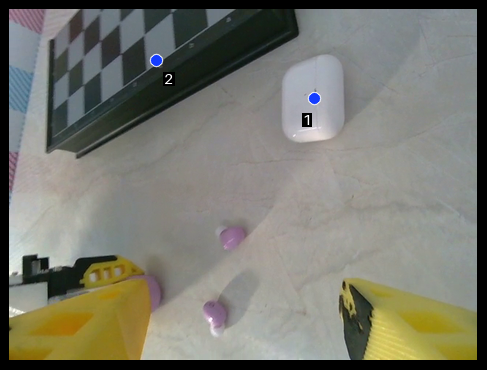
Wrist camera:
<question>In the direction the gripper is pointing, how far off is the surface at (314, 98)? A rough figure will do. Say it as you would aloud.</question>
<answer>five inches</answer>
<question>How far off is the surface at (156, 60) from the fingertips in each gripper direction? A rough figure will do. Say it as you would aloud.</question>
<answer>left by three inches; up by two inches; forward by nine inches</answer>
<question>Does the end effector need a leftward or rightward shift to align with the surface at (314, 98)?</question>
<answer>right</answer>
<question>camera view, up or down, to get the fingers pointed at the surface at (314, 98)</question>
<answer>up</answer>
